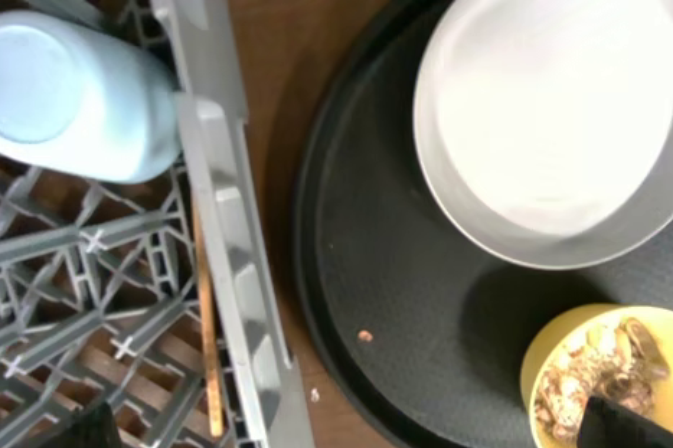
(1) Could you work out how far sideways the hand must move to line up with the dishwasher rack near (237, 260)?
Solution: 5.5 centimeters left, more or less.
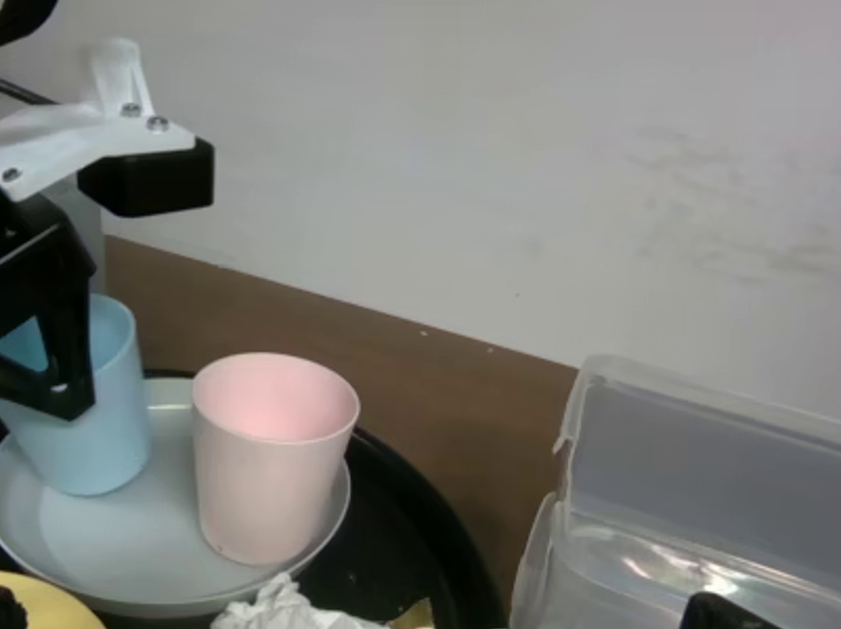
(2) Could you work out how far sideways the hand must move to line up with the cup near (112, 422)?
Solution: 11.0 centimeters left, more or less.
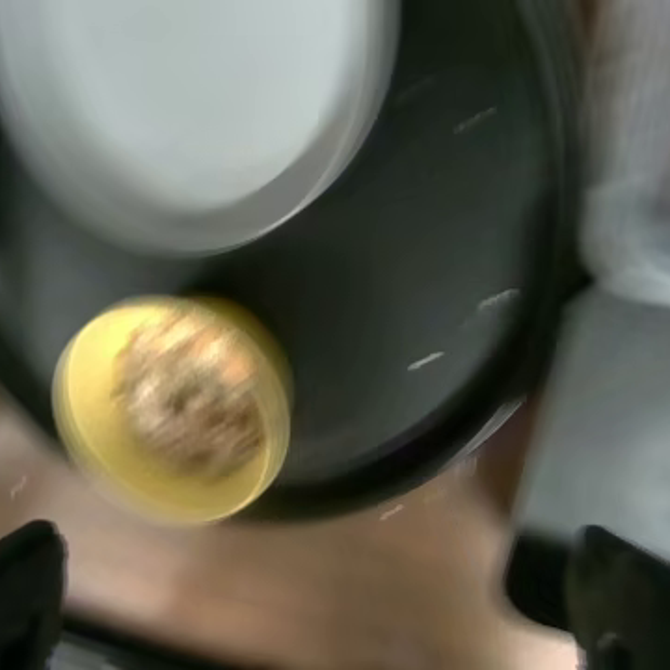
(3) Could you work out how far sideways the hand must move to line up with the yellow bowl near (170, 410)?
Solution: 8.0 centimeters left, more or less.
